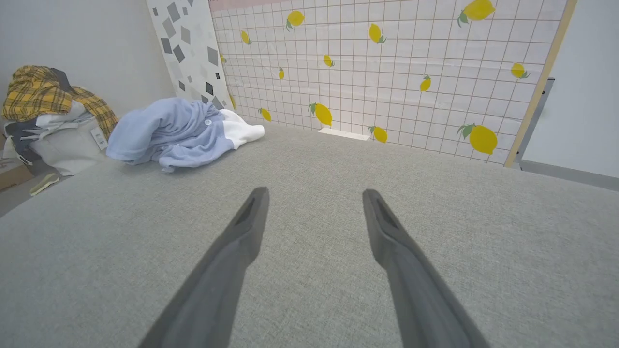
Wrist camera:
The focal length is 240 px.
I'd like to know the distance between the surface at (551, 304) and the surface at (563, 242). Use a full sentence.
The real-world distance between the surface at (551, 304) and the surface at (563, 242) is approximately 7.9cm.
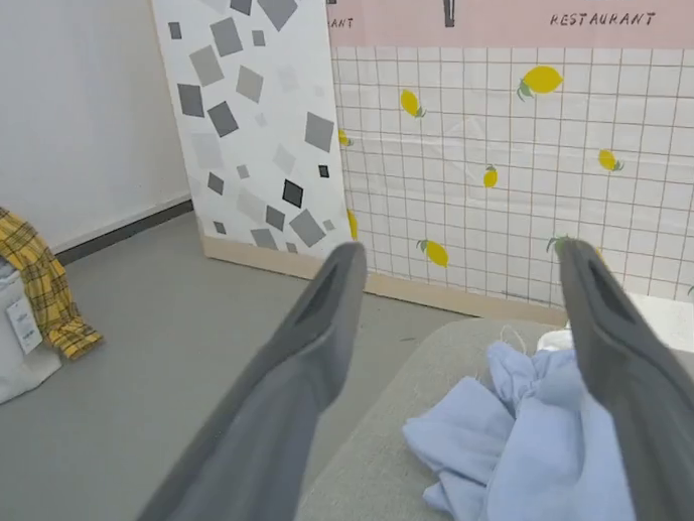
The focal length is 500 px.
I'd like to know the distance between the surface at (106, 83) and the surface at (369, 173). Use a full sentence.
The real-world distance between the surface at (106, 83) and the surface at (369, 173) is approximately 99.1cm.
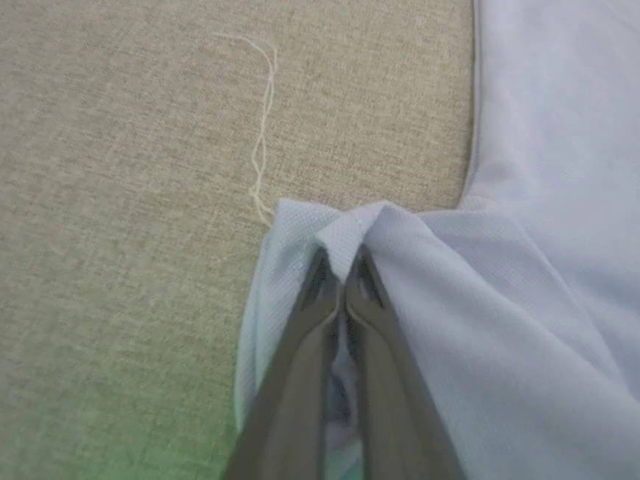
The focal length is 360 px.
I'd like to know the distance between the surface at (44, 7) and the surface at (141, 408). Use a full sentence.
The real-world distance between the surface at (44, 7) and the surface at (141, 408) is approximately 14.4cm.
